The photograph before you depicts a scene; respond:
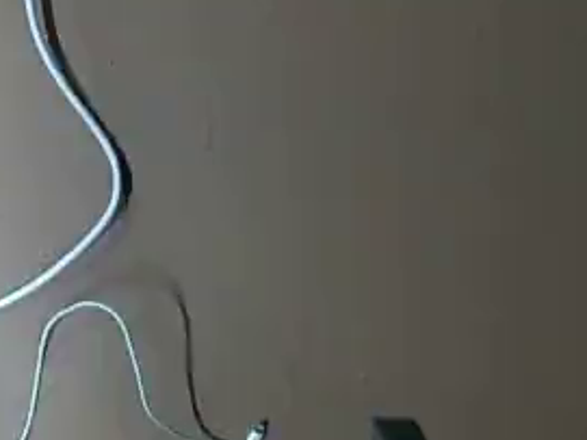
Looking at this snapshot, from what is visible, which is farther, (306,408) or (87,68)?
(306,408)

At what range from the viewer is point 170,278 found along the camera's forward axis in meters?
0.679

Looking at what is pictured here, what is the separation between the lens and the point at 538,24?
64.9cm

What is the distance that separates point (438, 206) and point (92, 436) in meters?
0.339

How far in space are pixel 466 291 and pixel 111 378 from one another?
0.293 meters

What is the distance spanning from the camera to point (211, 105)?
65.5 cm

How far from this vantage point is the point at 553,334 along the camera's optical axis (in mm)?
692

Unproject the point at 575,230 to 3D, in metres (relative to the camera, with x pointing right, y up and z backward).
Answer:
(0.212, -0.006, -0.678)

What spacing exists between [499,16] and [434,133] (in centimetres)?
10.0

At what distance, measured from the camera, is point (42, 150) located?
0.658 metres

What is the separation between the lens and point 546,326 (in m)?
0.691

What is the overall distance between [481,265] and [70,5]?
1.252 ft

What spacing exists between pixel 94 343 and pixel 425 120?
320 millimetres

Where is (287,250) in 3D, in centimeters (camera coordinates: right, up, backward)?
(-0.7, -2.3, -67.7)

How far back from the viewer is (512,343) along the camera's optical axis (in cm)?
69.3

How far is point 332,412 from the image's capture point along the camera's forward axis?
0.701m

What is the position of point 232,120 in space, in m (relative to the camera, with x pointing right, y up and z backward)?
(-0.049, 0.079, -0.658)

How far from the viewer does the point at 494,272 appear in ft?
2.239

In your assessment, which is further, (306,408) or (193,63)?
(306,408)

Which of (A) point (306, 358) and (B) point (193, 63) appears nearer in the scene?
(B) point (193, 63)

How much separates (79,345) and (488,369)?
32.7 cm
